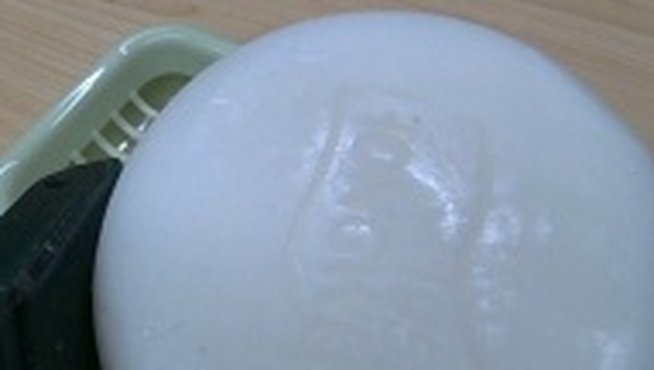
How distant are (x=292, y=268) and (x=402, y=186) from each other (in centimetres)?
1.3

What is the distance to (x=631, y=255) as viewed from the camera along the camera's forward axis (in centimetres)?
7.4

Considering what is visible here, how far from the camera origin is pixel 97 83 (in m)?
0.215

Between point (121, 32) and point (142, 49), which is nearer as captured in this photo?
point (142, 49)

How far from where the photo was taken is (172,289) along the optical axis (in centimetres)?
7.3

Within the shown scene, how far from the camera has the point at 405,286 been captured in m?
0.070

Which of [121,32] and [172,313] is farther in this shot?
[121,32]

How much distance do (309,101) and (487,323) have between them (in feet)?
0.095

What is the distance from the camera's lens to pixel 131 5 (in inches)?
11.08

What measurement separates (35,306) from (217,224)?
0.061ft

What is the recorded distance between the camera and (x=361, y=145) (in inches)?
2.98

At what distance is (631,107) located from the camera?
0.237 metres

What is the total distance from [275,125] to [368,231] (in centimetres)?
1.5

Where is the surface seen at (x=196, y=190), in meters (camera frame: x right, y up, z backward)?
(-0.013, -0.001, -0.076)

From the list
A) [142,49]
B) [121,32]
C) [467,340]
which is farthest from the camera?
[121,32]

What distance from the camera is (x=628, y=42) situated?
252 millimetres

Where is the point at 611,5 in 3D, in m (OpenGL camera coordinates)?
(0.100, 0.063, -0.263)

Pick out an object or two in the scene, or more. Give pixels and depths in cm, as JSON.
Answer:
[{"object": "green dish", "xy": [107, 104], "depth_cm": 21.9}]
